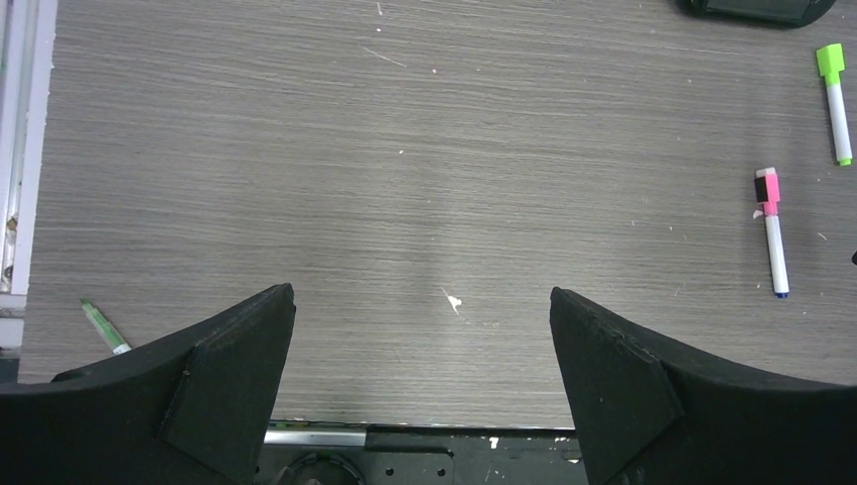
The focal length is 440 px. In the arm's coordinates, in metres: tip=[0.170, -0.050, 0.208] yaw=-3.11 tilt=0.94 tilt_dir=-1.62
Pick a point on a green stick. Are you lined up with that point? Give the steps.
Green stick: pixel (102, 325)
Going straight down, the gripper lands at: (397, 283)
Error right in the picture ≈ -0.218 m
Error up in the picture ≈ -0.030 m
Picture right, in the arm's axes = (cos(yaw), sin(yaw)) = (cos(-3.11), sin(-3.11)) = (-1.000, -0.032)
Picture up, in the arm's axes = (-sin(yaw), cos(yaw)) = (0.032, -1.000)
Move = error right * picture right + error up * picture up = -0.218 * (-1.000, -0.032) + (-0.030) * (0.032, -1.000) = (0.217, 0.037) m
Target = tip + move = (0.170, -0.050) + (0.217, 0.037) = (0.387, -0.013) m
Distance to move = sqrt(0.217^2 + 0.037^2) = 0.220 m
Lined up (within 0.02 m)? 0.220 >= 0.02, so no
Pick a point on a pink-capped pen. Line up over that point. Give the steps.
Pink-capped pen: pixel (771, 232)
Going straight down, the gripper lands at: (397, 283)
Error right in the picture ≈ 0.321 m
Error up in the picture ≈ 0.042 m
Picture right, in the arm's axes = (cos(yaw), sin(yaw)) = (cos(-3.11), sin(-3.11)) = (-1.000, -0.032)
Picture up, in the arm's axes = (-sin(yaw), cos(yaw)) = (0.032, -1.000)
Move = error right * picture right + error up * picture up = 0.321 * (-1.000, -0.032) + 0.042 * (0.032, -1.000) = (-0.320, -0.052) m
Target = tip + move = (0.170, -0.050) + (-0.320, -0.052) = (-0.150, -0.102) m
Distance to move = sqrt((-0.320)^2 + (-0.052)^2) = 0.324 m
Lined up to begin with (within 0.02 m)? 0.324 >= 0.02, so no
